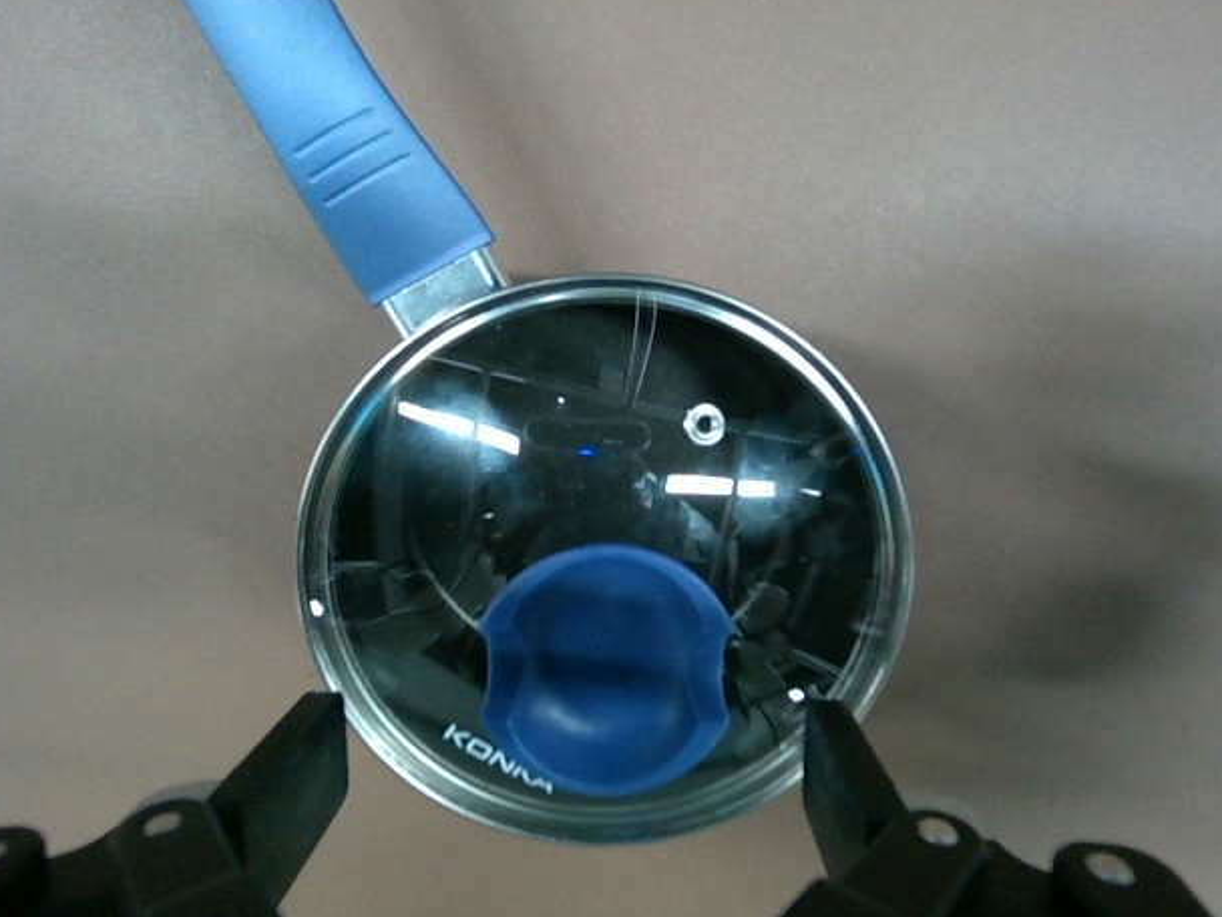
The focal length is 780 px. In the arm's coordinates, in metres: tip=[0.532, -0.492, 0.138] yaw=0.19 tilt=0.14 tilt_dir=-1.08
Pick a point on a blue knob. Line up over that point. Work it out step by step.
Blue knob: pixel (605, 666)
Where the gripper would land: (577, 706)
Error right in the picture ≈ 0.007 m
Error up in the picture ≈ 0.009 m
Picture right, in the arm's axes = (cos(yaw), sin(yaw)) = (cos(0.19), sin(0.19)) = (0.982, 0.189)
Picture up, in the arm's axes = (-sin(yaw), cos(yaw)) = (-0.189, 0.982)
Move = error right × picture right + error up × picture up = 0.007 × (0.982, 0.189) + 0.009 × (-0.189, 0.982) = (0.005, 0.010) m
Goal = tip + move = (0.532, -0.492) + (0.005, 0.010) = (0.537, -0.482) m
Length of the move = √(0.005² + 0.010²) = 0.011 m
Lined up before the move (within 0.02 m)? 0.011 < 0.02, so yes
